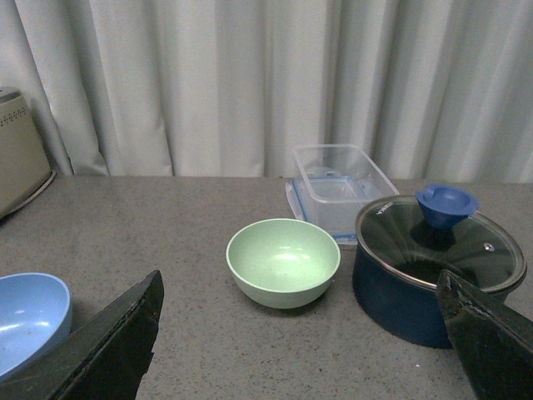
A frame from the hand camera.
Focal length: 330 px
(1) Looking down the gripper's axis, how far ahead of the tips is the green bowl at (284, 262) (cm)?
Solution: About 27.9 centimetres
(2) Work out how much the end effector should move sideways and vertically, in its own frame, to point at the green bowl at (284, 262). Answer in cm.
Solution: 1.5 centimetres to the right, 22.7 centimetres down
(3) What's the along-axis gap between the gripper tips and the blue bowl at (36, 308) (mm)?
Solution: About 191 millimetres
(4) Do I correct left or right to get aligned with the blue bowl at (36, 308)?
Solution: Left
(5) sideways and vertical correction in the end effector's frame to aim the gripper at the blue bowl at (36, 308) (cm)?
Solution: 27.5 centimetres to the left, 22.4 centimetres down
